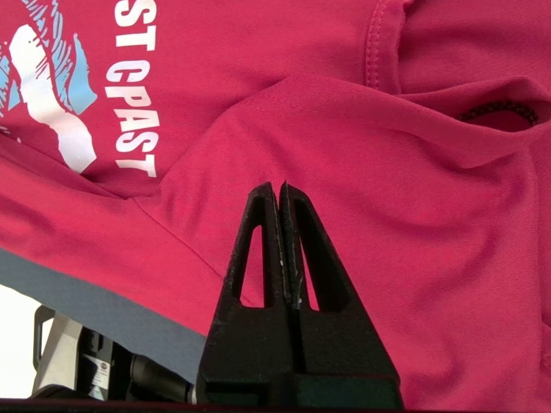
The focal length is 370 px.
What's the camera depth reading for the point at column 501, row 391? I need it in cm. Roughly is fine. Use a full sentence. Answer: The estimated depth of the point at column 501, row 391 from the camera is 17 centimeters.
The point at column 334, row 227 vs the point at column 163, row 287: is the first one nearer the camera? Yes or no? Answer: Yes.
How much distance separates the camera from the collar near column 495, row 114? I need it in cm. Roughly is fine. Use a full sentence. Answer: Along the camera's viewing axis, the collar near column 495, row 114 is 15 centimeters out.
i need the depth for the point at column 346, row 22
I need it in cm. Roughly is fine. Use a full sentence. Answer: The point at column 346, row 22 sits 16 centimeters from the camera.
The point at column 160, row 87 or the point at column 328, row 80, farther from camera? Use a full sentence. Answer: Between the point at column 160, row 87 and the point at column 328, row 80, the greater distance from the camera belongs to the point at column 160, row 87.
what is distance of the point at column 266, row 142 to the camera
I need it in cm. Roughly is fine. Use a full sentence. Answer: The depth of the point at column 266, row 142 is 17 centimeters.
